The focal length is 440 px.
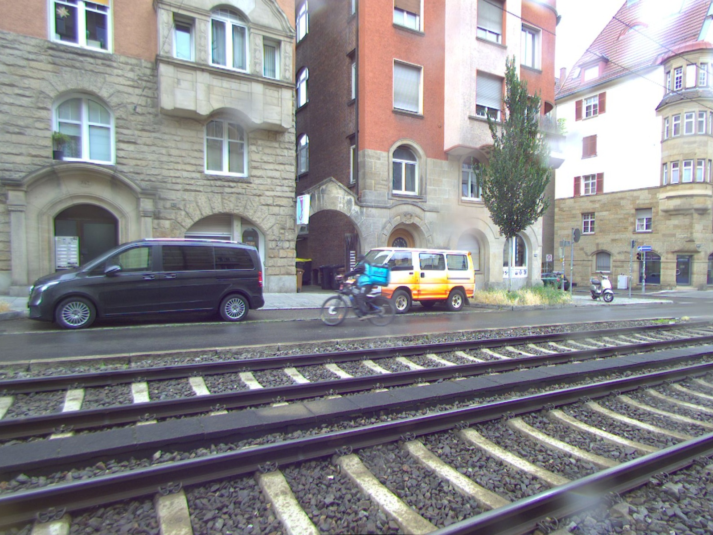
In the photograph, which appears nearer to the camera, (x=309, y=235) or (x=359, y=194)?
(x=359, y=194)

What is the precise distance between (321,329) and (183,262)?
3574 mm

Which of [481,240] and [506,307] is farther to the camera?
[481,240]

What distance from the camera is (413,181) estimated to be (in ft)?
63.5

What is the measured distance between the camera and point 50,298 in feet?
29.9

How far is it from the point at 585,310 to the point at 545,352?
841 centimetres

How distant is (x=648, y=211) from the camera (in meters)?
33.2

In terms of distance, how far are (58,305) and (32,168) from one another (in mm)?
5412

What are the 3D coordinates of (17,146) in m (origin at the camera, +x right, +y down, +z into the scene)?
(-9.35, -3.20, 12.57)

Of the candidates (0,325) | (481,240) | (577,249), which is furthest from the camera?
(577,249)

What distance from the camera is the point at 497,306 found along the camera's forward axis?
15.3 meters

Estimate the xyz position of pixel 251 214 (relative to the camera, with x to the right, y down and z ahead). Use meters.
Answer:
(-3.70, -1.81, 15.67)

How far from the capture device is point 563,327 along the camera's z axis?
10.7 m

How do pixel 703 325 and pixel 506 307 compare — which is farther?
pixel 506 307

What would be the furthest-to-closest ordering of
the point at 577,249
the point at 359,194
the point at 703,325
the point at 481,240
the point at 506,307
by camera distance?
the point at 577,249, the point at 481,240, the point at 359,194, the point at 506,307, the point at 703,325

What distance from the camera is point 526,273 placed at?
22.9 meters

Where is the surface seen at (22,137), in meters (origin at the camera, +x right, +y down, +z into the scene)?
(-9.23, -3.47, 12.60)

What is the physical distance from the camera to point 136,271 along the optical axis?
32.0 feet

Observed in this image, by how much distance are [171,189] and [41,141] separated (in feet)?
11.5

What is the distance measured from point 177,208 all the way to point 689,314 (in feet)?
54.8

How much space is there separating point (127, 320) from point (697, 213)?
37119mm

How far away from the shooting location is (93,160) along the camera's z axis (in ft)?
44.6

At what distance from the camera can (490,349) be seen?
8.21 metres
